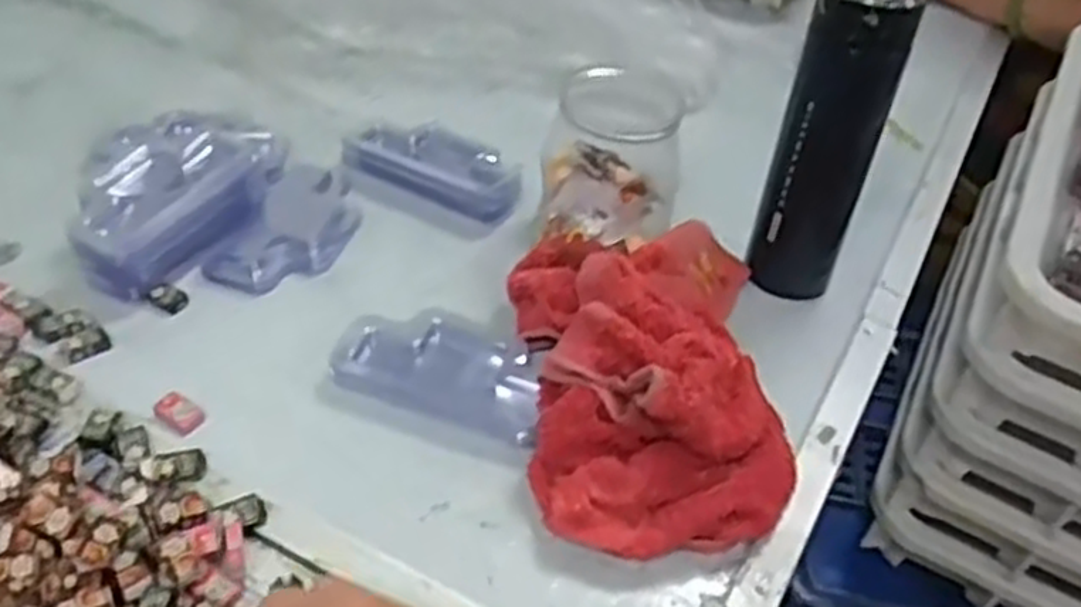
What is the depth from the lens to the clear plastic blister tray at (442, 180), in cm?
73.0
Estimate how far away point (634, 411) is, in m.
0.547
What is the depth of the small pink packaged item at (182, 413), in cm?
56.2
